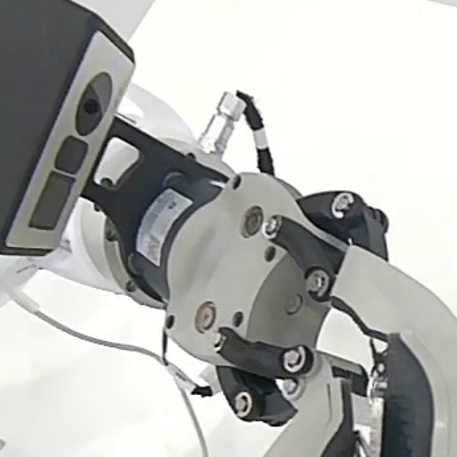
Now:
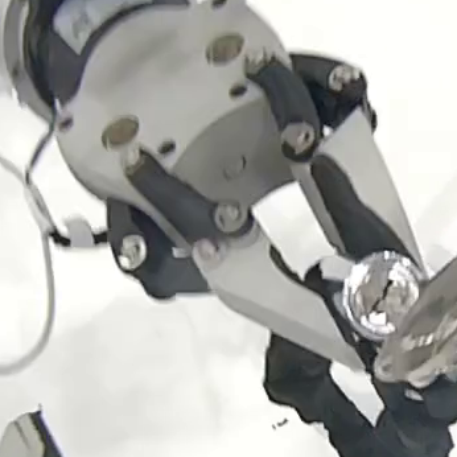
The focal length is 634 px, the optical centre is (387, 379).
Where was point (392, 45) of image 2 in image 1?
[409, 98]
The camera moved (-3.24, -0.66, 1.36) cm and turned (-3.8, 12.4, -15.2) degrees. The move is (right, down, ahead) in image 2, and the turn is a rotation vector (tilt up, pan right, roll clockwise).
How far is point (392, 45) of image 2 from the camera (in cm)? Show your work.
Match in image 1: (409, 98)
Lens distortion: too large to triangulate
Depth by eye ≈ 51.8 cm
